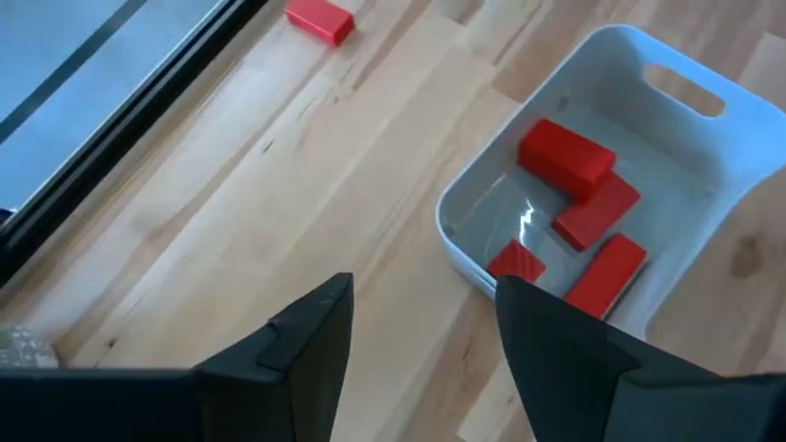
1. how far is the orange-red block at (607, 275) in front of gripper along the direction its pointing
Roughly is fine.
0.15 m
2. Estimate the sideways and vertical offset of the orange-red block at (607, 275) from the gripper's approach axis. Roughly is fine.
0.14 m to the right, 0.07 m down
